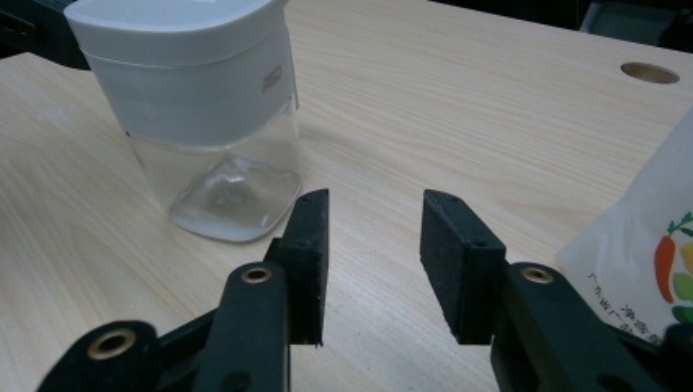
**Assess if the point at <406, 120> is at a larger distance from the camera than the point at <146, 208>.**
yes

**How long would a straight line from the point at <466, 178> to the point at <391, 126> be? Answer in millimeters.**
77 millimetres

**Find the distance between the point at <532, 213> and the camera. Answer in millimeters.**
213 millimetres

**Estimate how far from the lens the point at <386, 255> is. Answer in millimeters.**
191 millimetres

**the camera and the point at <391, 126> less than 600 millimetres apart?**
yes

